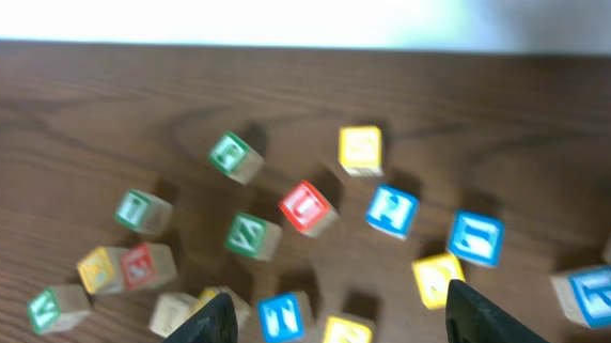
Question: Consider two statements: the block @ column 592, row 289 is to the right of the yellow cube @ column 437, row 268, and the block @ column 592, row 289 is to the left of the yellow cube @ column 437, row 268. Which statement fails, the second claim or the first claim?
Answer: The second claim

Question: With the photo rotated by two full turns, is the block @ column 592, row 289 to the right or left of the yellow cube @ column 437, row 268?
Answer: Right

